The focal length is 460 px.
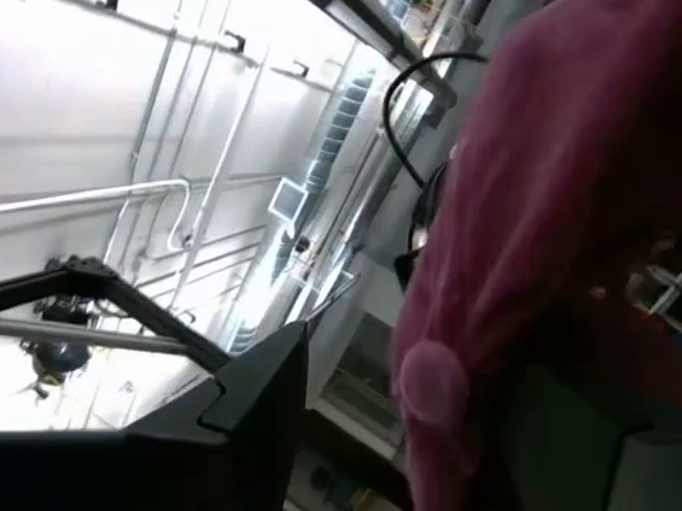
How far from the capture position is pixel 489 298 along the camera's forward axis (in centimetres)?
8.5

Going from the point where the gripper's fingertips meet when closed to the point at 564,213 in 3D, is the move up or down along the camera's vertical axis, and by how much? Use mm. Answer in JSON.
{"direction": "up", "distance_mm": 26}

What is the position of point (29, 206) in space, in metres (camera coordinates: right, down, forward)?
(-1.449, -0.228, 2.120)

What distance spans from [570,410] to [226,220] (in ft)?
12.858

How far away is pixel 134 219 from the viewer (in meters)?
2.899

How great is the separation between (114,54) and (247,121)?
1.221 meters

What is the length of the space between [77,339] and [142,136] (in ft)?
7.416

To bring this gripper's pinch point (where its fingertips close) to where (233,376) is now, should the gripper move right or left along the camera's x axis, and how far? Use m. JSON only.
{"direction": "left", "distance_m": 0.029}

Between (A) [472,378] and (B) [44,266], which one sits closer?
(A) [472,378]

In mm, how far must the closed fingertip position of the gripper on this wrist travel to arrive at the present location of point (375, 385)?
5663

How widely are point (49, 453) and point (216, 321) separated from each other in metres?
4.695

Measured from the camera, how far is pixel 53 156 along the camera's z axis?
7.187 ft

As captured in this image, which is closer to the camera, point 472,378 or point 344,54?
point 472,378

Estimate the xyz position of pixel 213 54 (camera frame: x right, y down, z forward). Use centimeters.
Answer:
(-77.3, -122.3, 278.1)

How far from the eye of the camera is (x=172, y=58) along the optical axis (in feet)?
8.272

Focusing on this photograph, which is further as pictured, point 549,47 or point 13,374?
point 13,374

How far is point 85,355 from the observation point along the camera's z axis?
2635mm

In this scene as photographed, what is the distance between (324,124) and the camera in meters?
4.125

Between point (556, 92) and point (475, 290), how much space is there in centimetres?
3.9

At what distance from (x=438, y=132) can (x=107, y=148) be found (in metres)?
3.496

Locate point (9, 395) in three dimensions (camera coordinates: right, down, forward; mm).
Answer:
(-1933, 816, 2648)

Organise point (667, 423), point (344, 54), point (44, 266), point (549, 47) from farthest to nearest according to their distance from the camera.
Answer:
point (344, 54) → point (44, 266) → point (549, 47) → point (667, 423)

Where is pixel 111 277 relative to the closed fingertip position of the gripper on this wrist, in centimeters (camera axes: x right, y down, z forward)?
(-38.9, 1.7, 64.3)

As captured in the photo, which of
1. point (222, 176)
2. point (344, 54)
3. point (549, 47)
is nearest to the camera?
point (549, 47)

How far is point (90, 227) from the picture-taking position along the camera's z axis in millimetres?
2614

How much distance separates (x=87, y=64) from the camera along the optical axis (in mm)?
2109

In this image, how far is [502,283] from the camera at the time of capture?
83 mm
